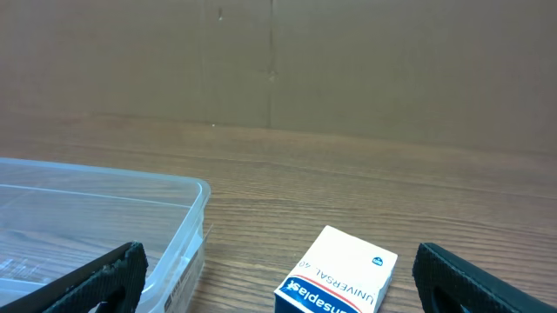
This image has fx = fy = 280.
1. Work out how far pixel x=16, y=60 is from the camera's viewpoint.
0.644 m.
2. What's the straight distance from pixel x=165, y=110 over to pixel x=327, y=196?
It's about 0.434 m.
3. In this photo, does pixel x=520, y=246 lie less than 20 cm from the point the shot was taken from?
No.
